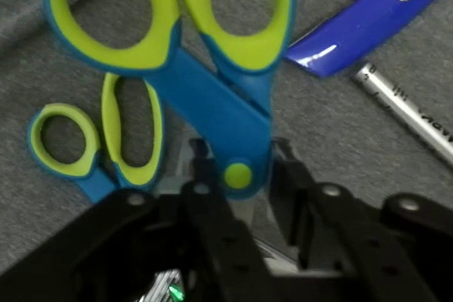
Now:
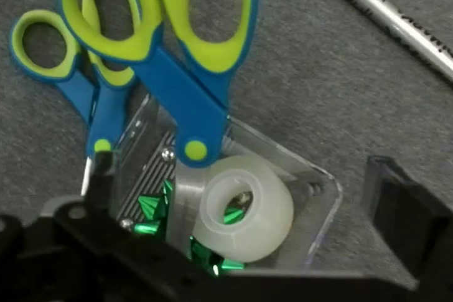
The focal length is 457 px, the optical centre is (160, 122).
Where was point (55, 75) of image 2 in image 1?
[74, 174]
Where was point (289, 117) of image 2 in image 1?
hidden
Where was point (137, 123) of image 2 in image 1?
hidden
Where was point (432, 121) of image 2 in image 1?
hidden
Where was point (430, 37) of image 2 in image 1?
[448, 137]
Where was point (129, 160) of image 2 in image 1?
hidden
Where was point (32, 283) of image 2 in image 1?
on the gripper
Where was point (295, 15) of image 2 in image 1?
[316, 108]
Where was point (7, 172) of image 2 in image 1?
hidden
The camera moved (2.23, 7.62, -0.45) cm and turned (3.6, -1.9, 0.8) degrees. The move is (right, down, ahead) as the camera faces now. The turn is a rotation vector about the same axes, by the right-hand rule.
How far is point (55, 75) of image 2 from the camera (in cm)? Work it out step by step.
Same point in image 1: (74, 174)
Lens distortion: small
Without the rotation = (74, 174) rotated by (-3.6, 1.9, -0.8) degrees = (90, 204)
Parallax in y = 204 − 75 = 129 px
Pixels from centre = 204 − 122 = 82 px
Depth = (focal length × move down − pixels from centre × move ahead) / parallax = (457 × 7.62 − 82 × (-0.45)) / 129 = (3482.34 − (-36.9)) / 129 = 3519.24 / 129 = 27.3 cm
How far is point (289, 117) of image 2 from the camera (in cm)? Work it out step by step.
Same point in image 1: hidden, so can't triangulate
Estimated depth ≈ 28.8 cm
